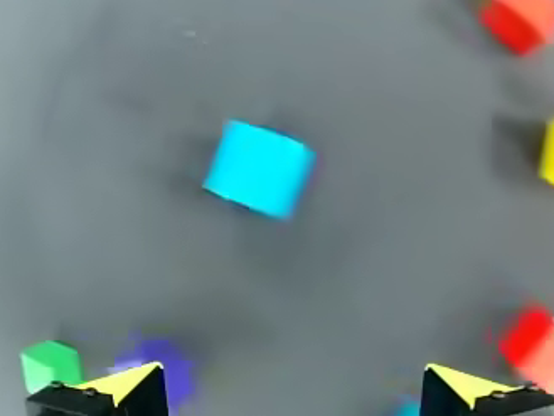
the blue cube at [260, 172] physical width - 1.5 inches
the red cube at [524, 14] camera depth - 4.3 inches
